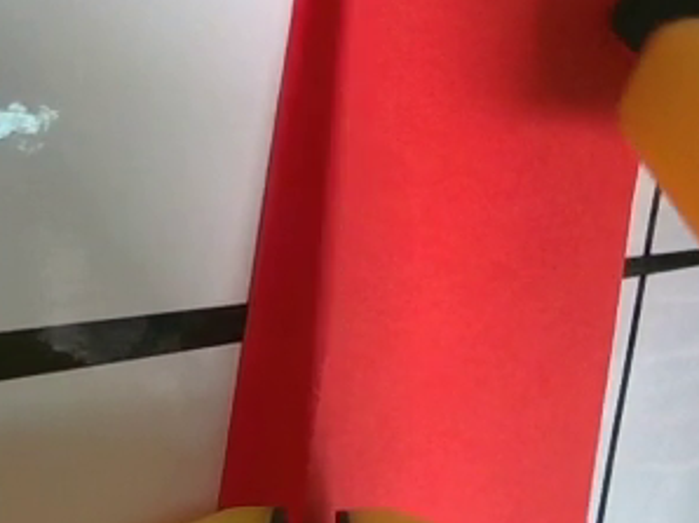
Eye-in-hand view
Measure the straight-line distance from pixel x=620, y=343 to pixel x=580, y=205.
a. 2.5 centimeters
b. 1.5 centimeters
c. 4.1 centimeters
d. 6.9 centimeters
c
Range to pixel x=273, y=385?
a. 14.5 centimeters
b. 6.5 centimeters
c. 21.5 centimeters
d. 9.7 centimeters
d
Let me know whether pixel x=533, y=303 is farther from the camera than 6 centimeters.
a. Yes
b. No
a
